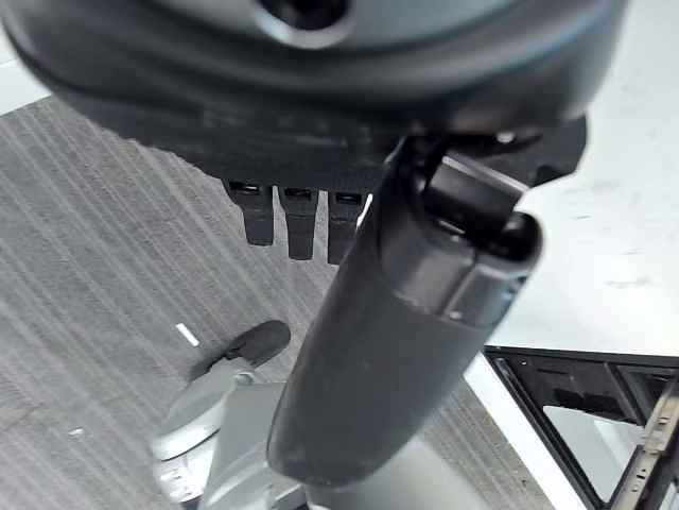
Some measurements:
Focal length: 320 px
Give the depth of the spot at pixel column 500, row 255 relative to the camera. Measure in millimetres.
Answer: 54
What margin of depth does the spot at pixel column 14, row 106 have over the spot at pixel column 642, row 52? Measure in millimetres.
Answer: 287
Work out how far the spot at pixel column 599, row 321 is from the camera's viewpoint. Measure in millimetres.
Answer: 455
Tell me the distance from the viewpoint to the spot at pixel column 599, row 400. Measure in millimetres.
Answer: 548
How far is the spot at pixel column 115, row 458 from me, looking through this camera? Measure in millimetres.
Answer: 559
